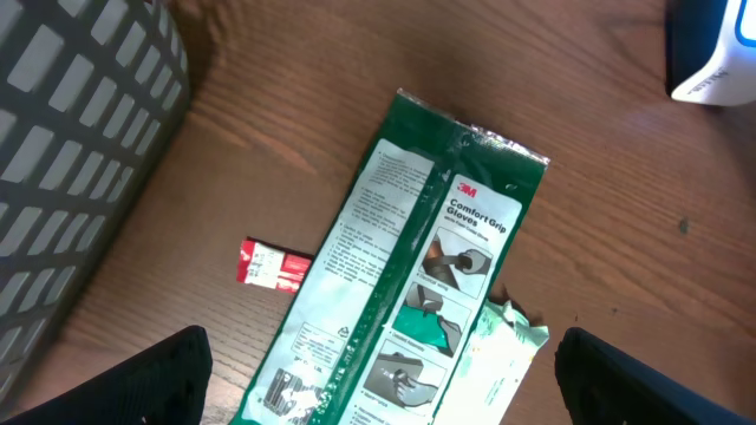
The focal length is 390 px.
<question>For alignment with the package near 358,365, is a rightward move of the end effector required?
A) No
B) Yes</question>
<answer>A</answer>
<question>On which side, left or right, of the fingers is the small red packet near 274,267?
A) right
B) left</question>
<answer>B</answer>
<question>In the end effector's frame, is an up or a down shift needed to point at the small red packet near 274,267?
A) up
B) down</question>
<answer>B</answer>
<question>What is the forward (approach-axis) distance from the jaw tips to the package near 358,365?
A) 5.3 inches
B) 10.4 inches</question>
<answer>A</answer>
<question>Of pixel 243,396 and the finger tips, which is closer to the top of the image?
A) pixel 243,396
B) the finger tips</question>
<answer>B</answer>
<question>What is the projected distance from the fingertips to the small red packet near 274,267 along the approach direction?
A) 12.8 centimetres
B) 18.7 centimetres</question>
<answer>B</answer>
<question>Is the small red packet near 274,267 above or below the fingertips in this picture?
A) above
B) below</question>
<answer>A</answer>
